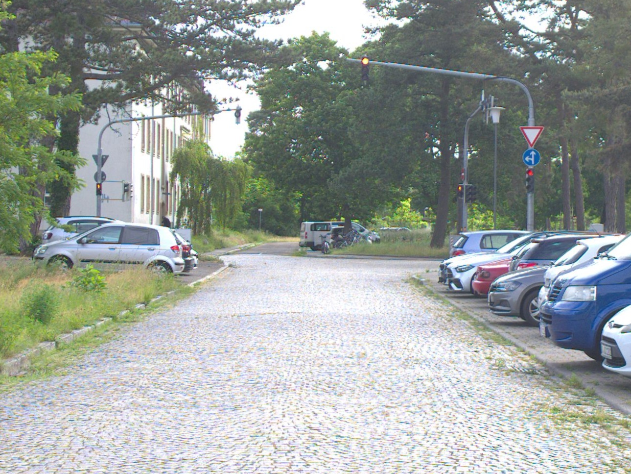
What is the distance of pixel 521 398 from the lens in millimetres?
16329

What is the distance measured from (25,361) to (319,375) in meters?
3.48

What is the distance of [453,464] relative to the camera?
36.5ft

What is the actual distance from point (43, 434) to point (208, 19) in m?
51.8

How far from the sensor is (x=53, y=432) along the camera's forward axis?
1288 centimetres

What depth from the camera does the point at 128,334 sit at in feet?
80.8

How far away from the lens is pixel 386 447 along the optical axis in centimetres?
1183

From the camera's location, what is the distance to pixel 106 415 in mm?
14050

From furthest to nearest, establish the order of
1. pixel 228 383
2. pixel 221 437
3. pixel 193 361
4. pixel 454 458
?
pixel 193 361 > pixel 228 383 > pixel 221 437 > pixel 454 458

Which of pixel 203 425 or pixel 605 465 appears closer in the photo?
pixel 605 465

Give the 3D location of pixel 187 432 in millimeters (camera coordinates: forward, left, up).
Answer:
(12624, 962, -1460)

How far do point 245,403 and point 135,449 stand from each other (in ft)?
10.6

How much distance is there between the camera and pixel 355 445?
11.9 m

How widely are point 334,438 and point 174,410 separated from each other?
2407mm

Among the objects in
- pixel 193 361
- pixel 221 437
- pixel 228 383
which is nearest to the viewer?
pixel 221 437

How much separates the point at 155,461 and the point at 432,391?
18.6 feet

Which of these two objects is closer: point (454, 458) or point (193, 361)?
point (454, 458)

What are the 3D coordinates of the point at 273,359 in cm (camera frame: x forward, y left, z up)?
(1965, 49, -142)

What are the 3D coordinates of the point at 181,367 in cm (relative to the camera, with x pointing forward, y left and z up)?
(1894, 151, -146)

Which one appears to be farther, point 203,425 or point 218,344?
point 218,344

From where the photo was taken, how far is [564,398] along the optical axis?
659 inches

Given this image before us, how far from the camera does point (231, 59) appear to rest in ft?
191

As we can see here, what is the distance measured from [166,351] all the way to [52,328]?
57.2 inches
